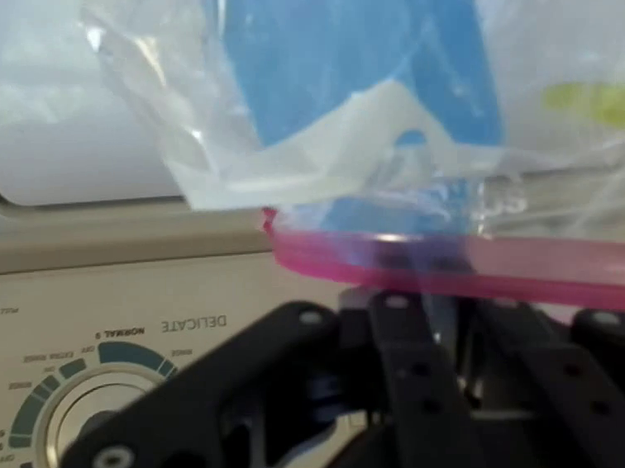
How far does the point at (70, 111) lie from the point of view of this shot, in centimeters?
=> 26.0 centimeters
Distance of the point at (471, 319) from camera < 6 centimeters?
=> no
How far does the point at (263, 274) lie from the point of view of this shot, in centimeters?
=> 33.1 centimeters
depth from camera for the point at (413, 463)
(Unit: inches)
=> 3.0 inches
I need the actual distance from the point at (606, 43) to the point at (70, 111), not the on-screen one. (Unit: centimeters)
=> 24.0 centimeters
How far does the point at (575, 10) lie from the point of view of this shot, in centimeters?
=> 25.6 centimeters
